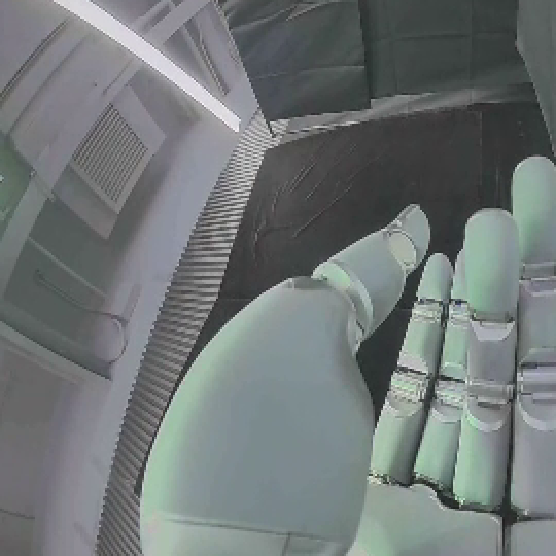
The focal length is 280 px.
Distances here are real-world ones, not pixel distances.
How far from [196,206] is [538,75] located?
1888mm

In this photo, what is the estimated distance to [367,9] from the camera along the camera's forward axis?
0.87 metres

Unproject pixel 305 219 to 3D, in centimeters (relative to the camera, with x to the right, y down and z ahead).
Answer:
(10.4, -18.3, 108.4)

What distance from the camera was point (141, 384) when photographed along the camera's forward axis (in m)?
1.47

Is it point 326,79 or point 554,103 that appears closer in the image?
point 554,103

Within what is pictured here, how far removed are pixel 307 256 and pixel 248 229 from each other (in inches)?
15.21

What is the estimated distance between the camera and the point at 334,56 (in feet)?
3.43

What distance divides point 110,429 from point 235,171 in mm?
1401

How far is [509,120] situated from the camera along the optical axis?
28.56 inches

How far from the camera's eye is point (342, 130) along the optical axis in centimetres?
117.4

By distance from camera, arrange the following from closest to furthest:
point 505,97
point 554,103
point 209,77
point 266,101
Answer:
1. point 554,103
2. point 505,97
3. point 266,101
4. point 209,77

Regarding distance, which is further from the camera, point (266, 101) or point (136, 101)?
point (136, 101)

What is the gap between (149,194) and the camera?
6.064 feet

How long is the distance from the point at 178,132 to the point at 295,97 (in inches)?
45.85

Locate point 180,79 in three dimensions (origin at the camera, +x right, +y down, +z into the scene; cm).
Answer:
(-62.4, -94.3, 155.0)

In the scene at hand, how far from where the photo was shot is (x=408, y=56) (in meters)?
0.92

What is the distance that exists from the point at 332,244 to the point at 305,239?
0.12m

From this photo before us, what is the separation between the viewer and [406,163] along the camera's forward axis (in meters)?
0.90

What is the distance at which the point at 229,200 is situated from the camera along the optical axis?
159.5cm

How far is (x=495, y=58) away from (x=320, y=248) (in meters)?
0.91

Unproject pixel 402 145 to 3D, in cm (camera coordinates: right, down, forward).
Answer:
(44.5, -41.5, 94.7)

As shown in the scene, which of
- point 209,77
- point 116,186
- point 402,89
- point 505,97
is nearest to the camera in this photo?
point 505,97

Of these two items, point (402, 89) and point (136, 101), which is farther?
point (136, 101)
